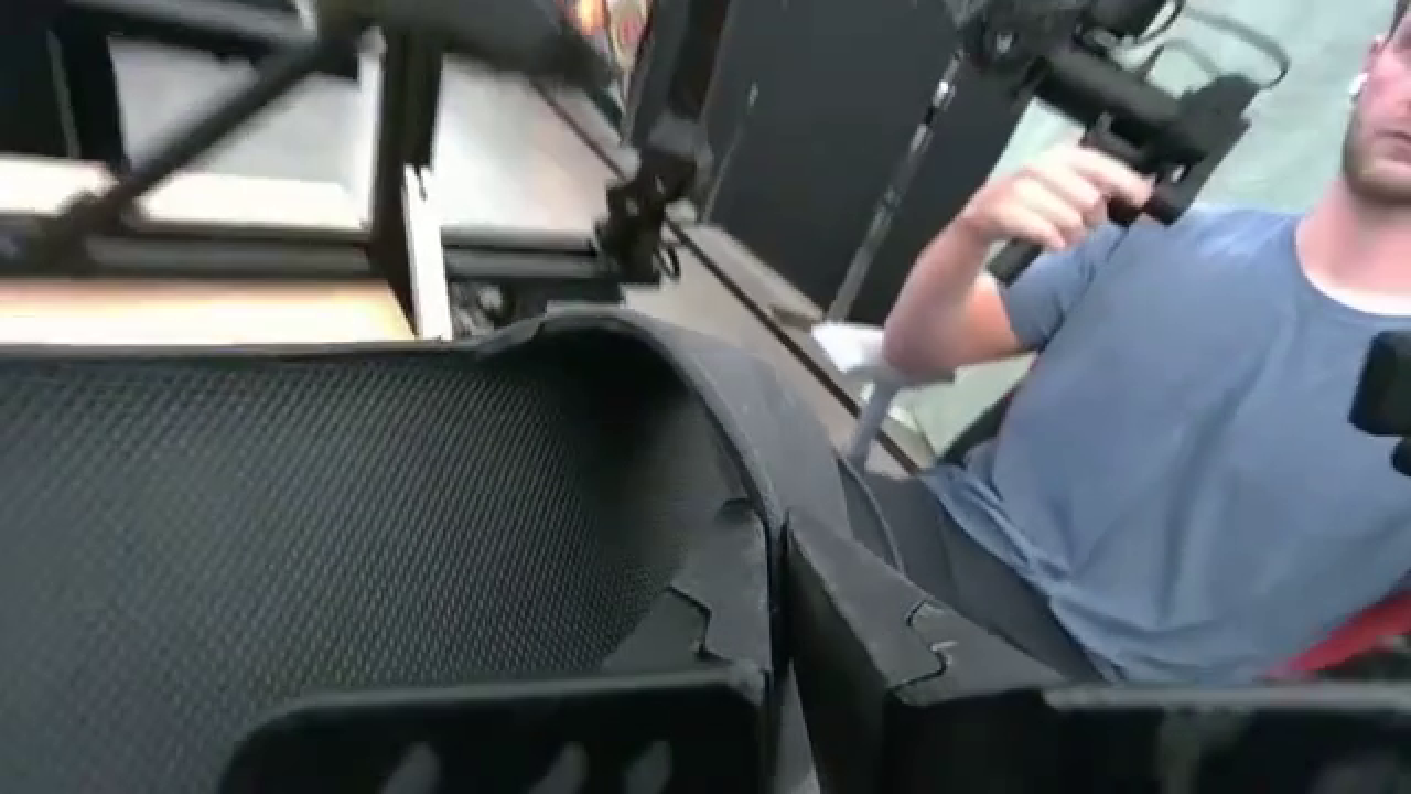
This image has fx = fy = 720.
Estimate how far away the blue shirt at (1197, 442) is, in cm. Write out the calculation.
Actual size ~ 36.7 cm
Edge pixels: (1046, 592), (1340, 303)
Size in pixels = sqrt((1340 - 1046)**2 + (592 - 303)**2) = 412 px
Depth = focal length * actual size / size in pixels = 720 * 36.7 / 412 = 64.1 cm
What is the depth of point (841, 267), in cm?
306.9
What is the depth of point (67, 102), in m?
0.849
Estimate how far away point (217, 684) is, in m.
0.119
